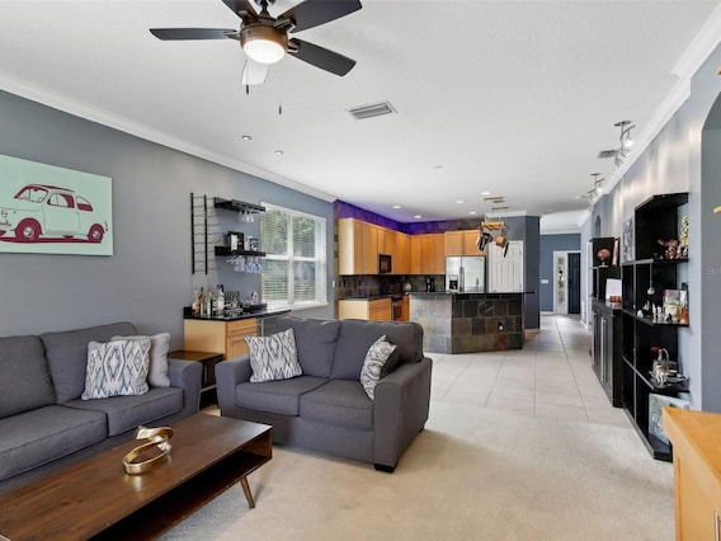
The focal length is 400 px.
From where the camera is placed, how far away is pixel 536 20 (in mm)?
2224

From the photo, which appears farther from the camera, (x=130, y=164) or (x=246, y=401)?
(x=130, y=164)

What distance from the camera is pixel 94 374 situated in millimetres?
2820

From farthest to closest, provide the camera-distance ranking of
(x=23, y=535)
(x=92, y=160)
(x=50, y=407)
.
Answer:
(x=92, y=160) > (x=50, y=407) > (x=23, y=535)

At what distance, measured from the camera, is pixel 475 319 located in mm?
6721

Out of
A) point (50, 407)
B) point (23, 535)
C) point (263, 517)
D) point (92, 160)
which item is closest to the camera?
point (23, 535)

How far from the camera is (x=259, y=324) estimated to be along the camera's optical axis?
4539 millimetres

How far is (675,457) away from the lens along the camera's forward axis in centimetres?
162

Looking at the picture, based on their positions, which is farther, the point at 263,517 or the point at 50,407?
the point at 50,407

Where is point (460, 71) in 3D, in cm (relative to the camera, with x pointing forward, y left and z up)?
(278, -68, 137)

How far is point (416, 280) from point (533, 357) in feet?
14.0

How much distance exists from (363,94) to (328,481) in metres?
2.79

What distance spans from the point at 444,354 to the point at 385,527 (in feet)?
15.1

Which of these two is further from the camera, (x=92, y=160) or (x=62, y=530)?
(x=92, y=160)

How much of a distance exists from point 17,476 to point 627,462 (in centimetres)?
379

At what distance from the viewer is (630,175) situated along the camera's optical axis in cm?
503

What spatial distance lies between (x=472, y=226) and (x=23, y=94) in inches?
338

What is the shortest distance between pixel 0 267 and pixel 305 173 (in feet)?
11.5

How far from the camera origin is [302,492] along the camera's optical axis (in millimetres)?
2419

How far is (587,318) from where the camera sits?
971 cm

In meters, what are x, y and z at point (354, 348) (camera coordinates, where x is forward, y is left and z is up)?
(3.33, 0.05, -0.65)

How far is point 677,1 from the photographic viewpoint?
2095 mm

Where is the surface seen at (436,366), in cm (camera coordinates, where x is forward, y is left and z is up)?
(573, -107, -137)
